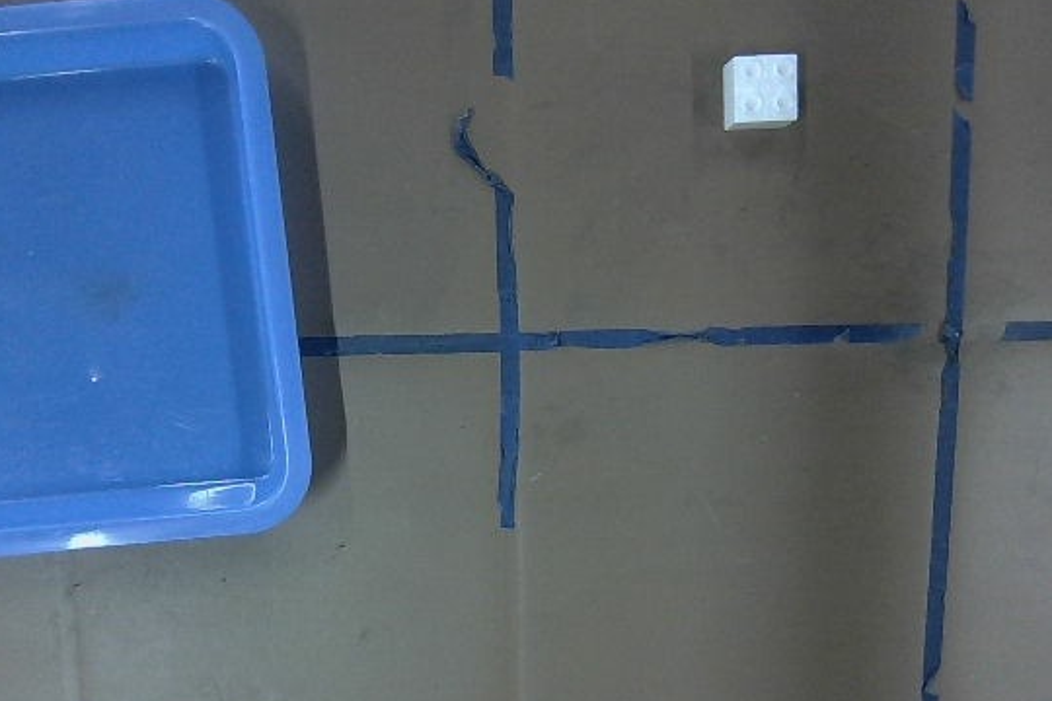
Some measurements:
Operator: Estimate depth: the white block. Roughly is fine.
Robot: 441 mm
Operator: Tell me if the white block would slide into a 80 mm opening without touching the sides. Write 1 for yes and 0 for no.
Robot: 1
